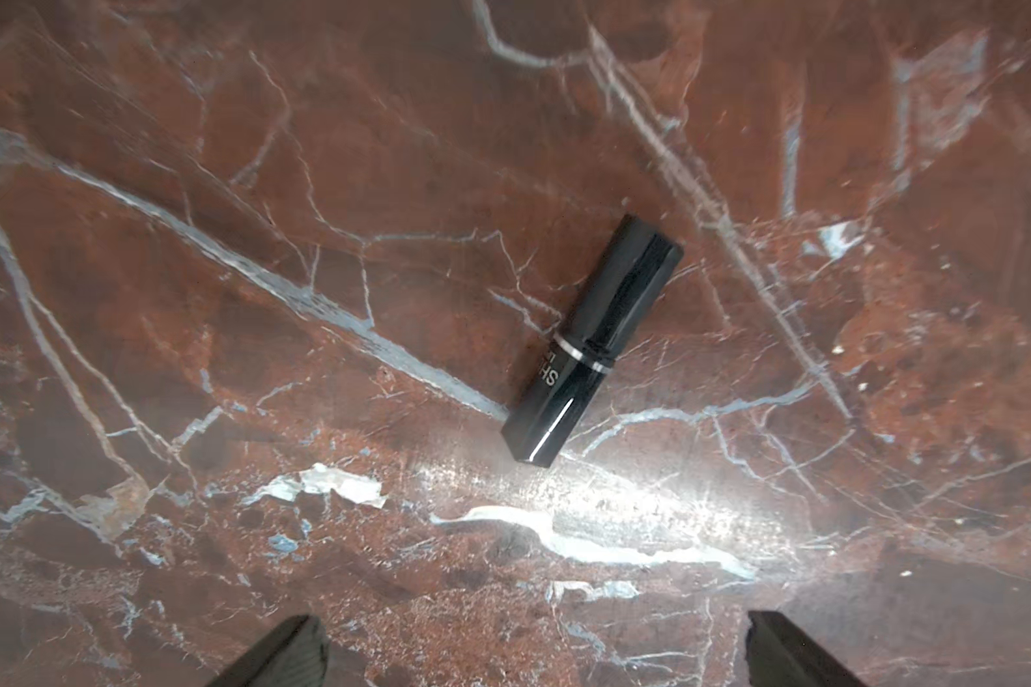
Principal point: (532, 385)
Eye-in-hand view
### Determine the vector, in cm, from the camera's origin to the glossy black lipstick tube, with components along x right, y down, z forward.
(1.8, -1.2, 12.6)

